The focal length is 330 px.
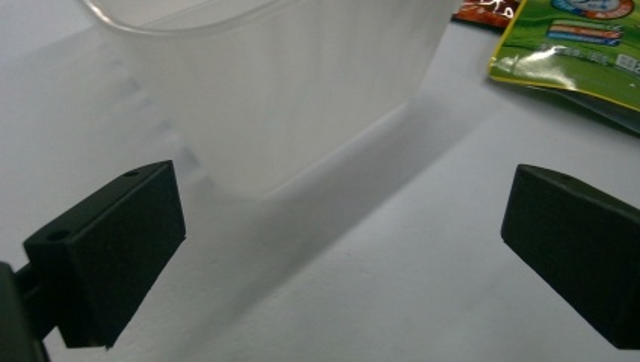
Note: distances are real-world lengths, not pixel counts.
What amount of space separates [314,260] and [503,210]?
9.1 centimetres

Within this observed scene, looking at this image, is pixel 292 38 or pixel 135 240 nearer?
pixel 135 240

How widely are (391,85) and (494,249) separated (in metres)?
0.09

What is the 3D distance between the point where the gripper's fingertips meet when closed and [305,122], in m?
0.04

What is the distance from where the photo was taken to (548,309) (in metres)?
0.13

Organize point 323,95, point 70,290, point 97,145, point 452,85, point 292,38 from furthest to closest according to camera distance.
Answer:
point 452,85
point 97,145
point 323,95
point 292,38
point 70,290

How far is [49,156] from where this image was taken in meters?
0.17

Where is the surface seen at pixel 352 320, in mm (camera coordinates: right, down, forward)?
(13, 54, 127)

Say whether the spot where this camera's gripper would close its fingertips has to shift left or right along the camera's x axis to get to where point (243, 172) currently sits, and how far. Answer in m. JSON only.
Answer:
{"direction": "left", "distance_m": 0.042}

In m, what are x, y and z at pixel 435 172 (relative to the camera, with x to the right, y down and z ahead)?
(0.058, -0.004, 0.164)

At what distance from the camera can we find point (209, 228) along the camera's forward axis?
0.488 feet

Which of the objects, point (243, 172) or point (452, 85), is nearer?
point (243, 172)

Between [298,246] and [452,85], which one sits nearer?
[298,246]

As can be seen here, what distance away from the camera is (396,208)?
153mm

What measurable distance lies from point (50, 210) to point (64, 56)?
126mm

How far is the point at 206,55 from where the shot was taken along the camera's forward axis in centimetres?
8.1

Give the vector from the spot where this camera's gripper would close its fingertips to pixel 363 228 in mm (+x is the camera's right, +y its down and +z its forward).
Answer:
(9, 19, 36)

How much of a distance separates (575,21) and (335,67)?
16.8 centimetres

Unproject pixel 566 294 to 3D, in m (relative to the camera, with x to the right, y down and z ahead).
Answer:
(0.056, 0.026, 0.073)

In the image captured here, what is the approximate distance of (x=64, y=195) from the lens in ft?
0.53

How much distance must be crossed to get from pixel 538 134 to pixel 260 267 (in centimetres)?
16.1

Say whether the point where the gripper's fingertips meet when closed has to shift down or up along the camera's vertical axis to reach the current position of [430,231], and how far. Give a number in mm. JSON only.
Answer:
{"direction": "down", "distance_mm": 21}

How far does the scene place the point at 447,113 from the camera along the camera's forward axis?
0.608 ft

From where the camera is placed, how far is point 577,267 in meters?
0.07

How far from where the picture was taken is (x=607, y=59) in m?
0.17

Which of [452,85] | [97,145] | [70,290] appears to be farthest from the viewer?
[452,85]

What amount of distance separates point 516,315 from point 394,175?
0.08 metres
